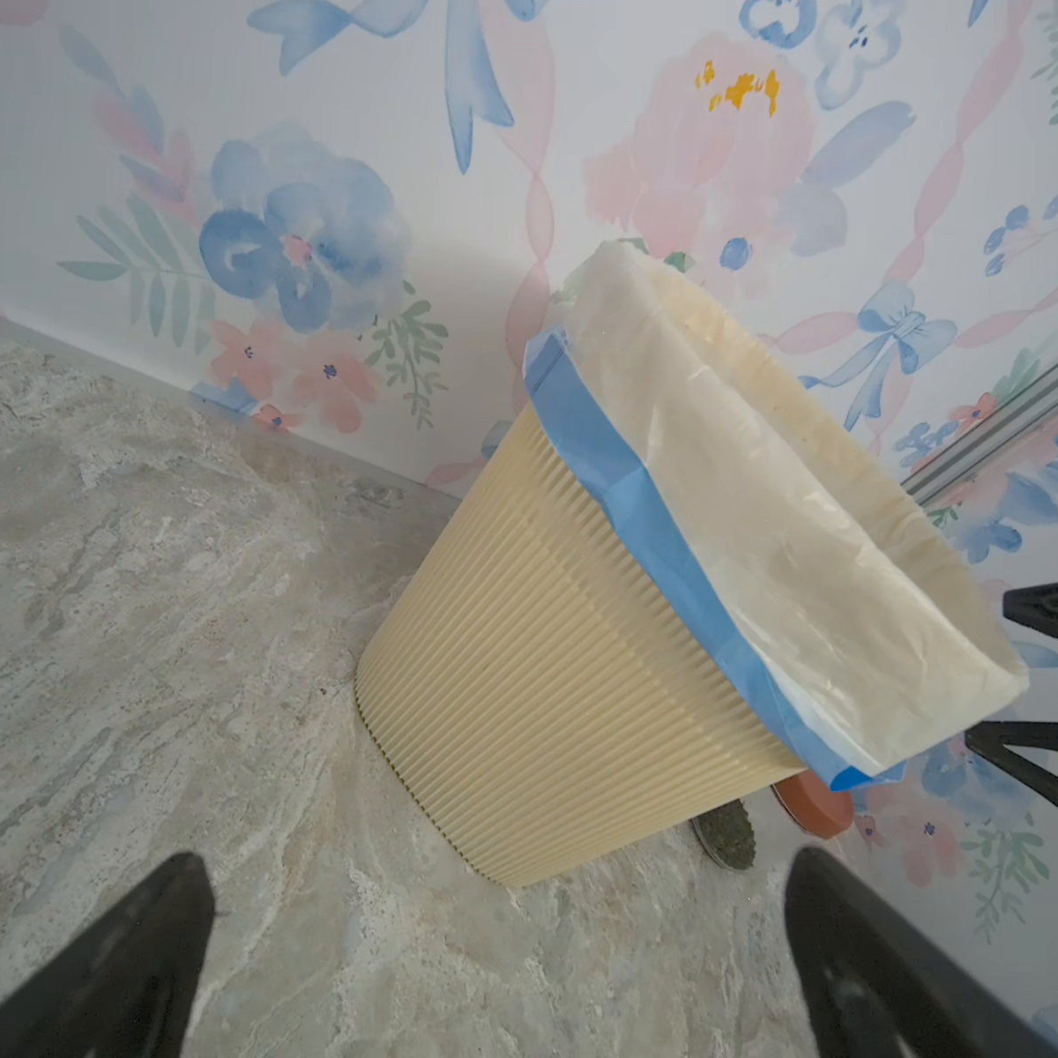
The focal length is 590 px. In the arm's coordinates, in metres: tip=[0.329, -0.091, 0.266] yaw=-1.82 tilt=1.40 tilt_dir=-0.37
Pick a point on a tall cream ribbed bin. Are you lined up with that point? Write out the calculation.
Tall cream ribbed bin: at (560, 725)
Where the gripper would land if lowered straight down: below the image
Error right in the image ≈ 0.115 m
Error up in the image ≈ 0.138 m
Image right, in the arm's axes = (cos(yaw), sin(yaw)) = (cos(-1.82), sin(-1.82)) = (-0.247, -0.969)
Image up, in the arm's axes = (-sin(yaw), cos(yaw)) = (0.969, -0.247)
Move = error right × image right + error up × image up = 0.115 × (-0.247, -0.969) + 0.138 × (0.969, -0.247) = (0.105, -0.146) m
Goal = tip + move = (0.329, -0.091) + (0.105, -0.146) = (0.434, -0.237) m
Length of the move = √(0.105² + (-0.146)²) = 0.180 m
Lined up (within 0.02 m)? 0.180 ≥ 0.02, so no
